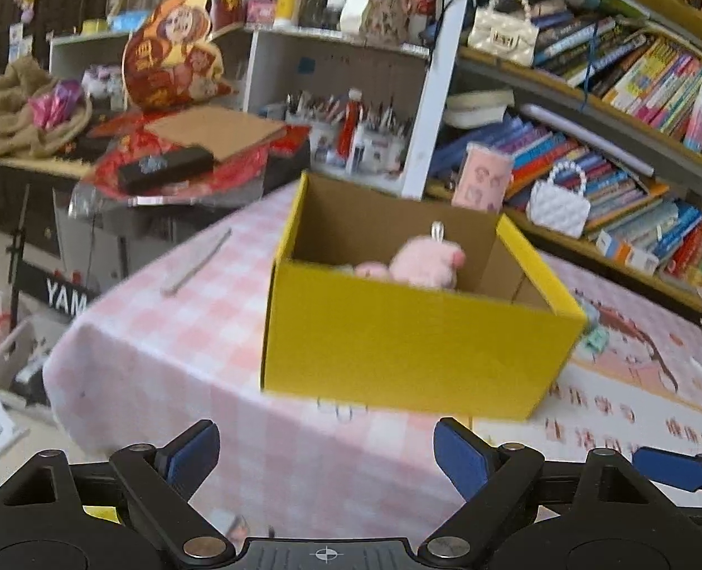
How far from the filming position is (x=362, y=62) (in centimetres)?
99.8

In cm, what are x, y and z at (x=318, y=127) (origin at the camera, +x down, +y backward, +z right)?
(-38.0, -95.2, -7.5)

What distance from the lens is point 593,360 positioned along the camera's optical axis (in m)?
0.467

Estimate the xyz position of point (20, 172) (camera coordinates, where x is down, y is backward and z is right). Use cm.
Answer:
(-27.5, -68.6, -72.6)

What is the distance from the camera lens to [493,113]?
739mm

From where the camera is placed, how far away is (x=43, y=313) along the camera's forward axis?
1064 millimetres

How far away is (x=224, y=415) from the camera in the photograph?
0.326 metres

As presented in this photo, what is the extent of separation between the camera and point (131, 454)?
3.35 inches

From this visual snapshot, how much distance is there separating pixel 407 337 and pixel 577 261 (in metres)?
0.679

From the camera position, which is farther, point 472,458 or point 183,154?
point 183,154

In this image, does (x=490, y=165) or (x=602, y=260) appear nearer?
(x=490, y=165)

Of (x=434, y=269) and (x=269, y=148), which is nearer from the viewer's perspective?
(x=434, y=269)

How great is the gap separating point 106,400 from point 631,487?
46.4 centimetres

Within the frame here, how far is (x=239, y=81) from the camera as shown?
35.09 inches

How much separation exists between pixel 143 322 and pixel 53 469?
31.7 cm

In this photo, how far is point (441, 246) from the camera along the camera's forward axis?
0.444 metres

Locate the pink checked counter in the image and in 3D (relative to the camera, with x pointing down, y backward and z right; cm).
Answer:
(227, 342), at (5.1, -36.2, -11.1)

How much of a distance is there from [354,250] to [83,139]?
737 mm
